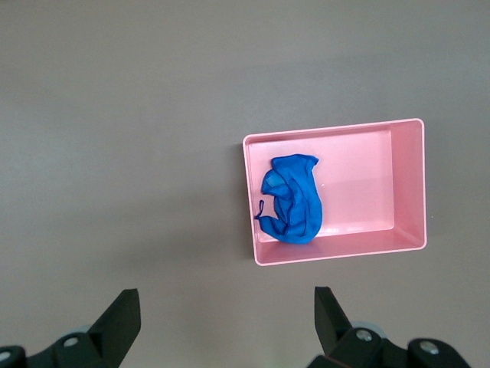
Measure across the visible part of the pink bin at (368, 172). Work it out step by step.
Actual span ≈ 33.7 cm
Opposite edges: (250, 200), (424, 183)
Apparent span = √((424 − 250)² + (200 − 183)²) = 175 px
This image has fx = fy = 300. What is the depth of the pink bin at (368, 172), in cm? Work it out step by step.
Distance from the camera = focal length × actual span / apparent span = 300 × 33.7 / 175 = 57.8 cm
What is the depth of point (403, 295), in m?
0.669
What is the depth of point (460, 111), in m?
0.613
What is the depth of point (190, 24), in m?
0.589
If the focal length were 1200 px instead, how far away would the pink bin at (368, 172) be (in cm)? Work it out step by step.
Distance from the camera = focal length × actual span / apparent span = 1200 × 33.7 / 175 = 231.1 cm
